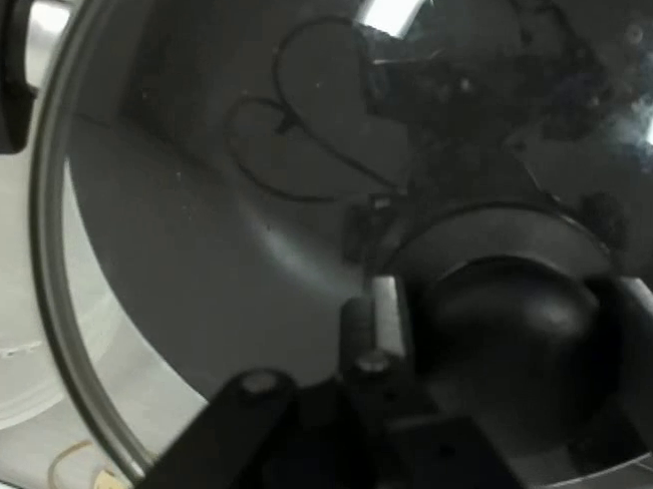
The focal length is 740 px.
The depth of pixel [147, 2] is 7.9 in.
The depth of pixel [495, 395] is 5.9 in.
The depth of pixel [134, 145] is 8.4 in.
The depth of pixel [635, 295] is 6.1 in.
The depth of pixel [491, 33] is 7.5 in.
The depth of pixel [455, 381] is 5.9 in.
